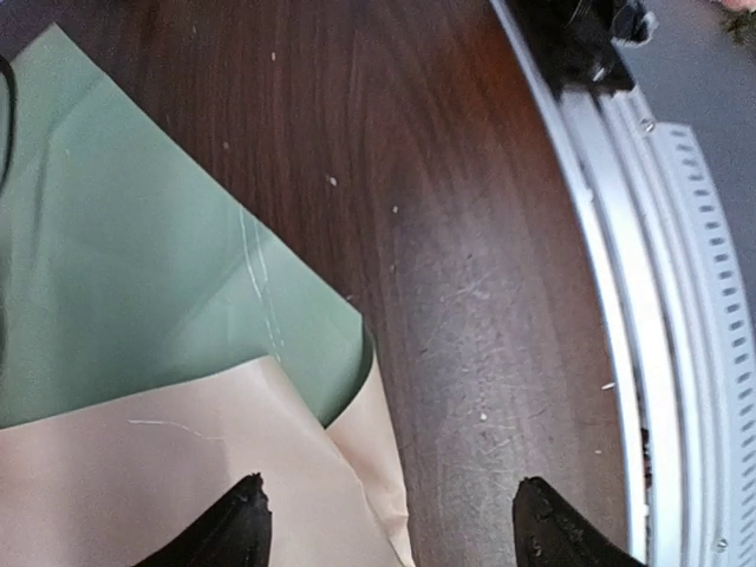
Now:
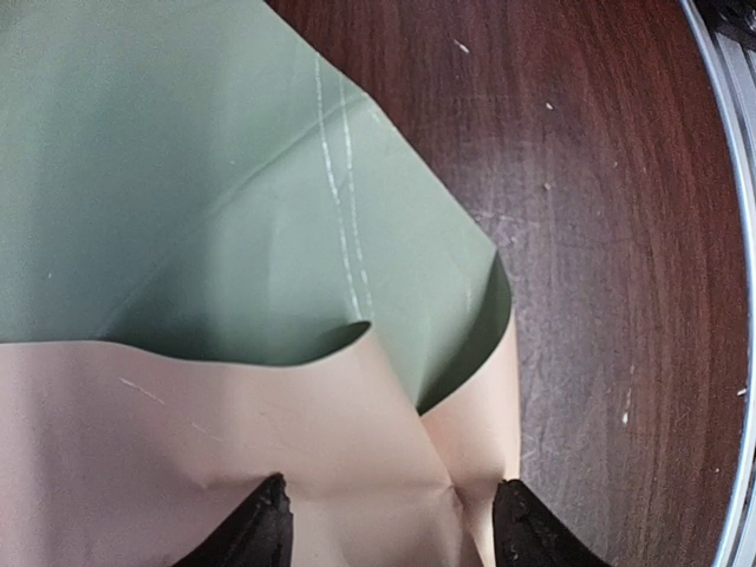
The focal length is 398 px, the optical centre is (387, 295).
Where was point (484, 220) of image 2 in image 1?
[354, 298]
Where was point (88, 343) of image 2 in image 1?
[122, 399]
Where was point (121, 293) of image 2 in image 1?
[141, 367]
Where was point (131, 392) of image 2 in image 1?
[152, 426]
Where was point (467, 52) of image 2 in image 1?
[335, 183]
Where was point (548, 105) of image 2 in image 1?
[395, 208]
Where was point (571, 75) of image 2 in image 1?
[413, 180]
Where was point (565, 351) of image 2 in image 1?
[421, 374]
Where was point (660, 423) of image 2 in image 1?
[520, 418]
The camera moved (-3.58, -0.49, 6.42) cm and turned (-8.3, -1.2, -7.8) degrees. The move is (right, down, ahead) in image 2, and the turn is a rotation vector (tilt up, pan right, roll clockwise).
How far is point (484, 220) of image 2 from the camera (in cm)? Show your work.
In image 1: (354, 298)
Lens distortion: small
Corrected for the turn = (354, 298) rotated by (8.3, 1.2, 7.8) degrees = (366, 236)
Shift in x = 366 - 484 = -118 px
Pixels from centre = 366 - 387 = -21 px
Depth = (focal length * move right - pixels from centre * move ahead) / shift = (398 * (-3.58) - (-21) * 6.42) / (-118) = (-1424.84 - (-134.82)) / (-118) = -1290.02 / (-118) = 10.9 cm
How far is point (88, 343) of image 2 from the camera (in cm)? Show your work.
In image 1: (122, 399)
Lens distortion: too large to triangulate
Depth by eye: about 8.7 cm
